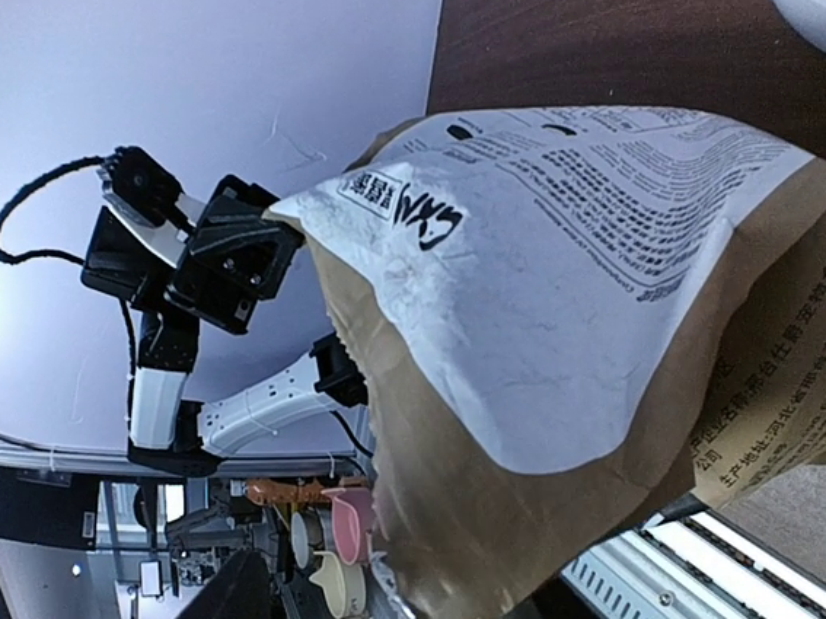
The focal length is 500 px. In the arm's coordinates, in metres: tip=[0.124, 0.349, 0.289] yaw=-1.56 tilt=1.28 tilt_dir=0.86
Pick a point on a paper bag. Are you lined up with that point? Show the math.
Paper bag: at (535, 350)
Going straight down, the gripper lands at: (736, 488)
Gap right in the picture: about 0.021 m (measured parallel to the ground, though from here the point appears left of the landing spot)
Gap up in the picture: about 0.045 m
Picture right, in the arm's axes = (cos(yaw), sin(yaw)) = (cos(-1.56), sin(-1.56)) = (0.011, -1.000)
Picture up, in the arm's axes = (-sin(yaw), cos(yaw)) = (1.000, 0.011)
Move = gap right * picture right + gap up * picture up = 0.021 * (0.011, -1.000) + 0.045 * (1.000, 0.011) = (0.045, -0.021) m
New position = tip + move = (0.124, 0.349) + (0.045, -0.021) = (0.169, 0.328) m
Length of the move = sqrt(0.045^2 + (-0.021)^2) = 0.050 m
Lined up (within 0.02 m)? 0.050 >= 0.02, so no
